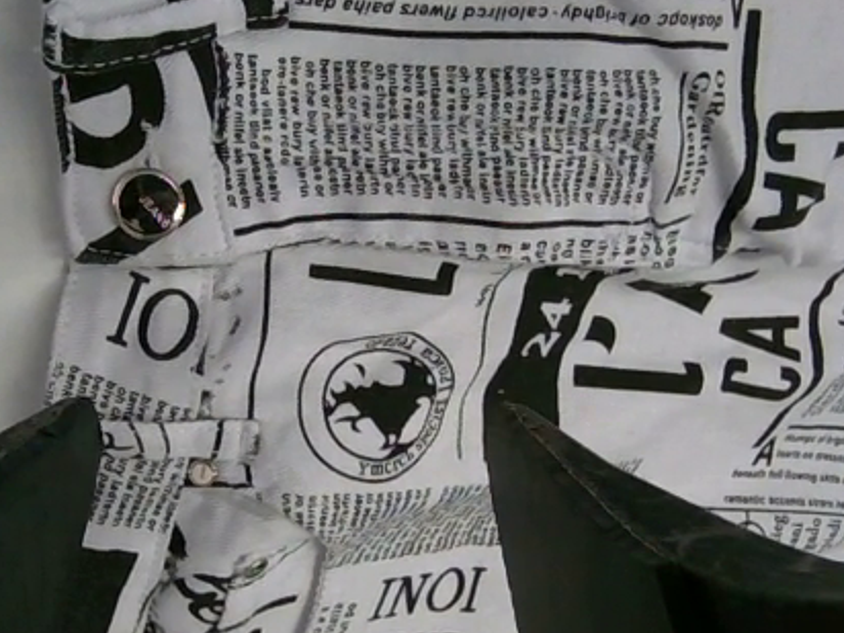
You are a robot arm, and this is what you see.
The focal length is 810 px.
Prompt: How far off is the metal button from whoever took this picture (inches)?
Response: 7.7

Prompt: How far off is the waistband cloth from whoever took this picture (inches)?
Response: 8.4

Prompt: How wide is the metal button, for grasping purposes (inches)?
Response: 0.7

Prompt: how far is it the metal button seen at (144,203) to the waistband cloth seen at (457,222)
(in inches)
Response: 3.2

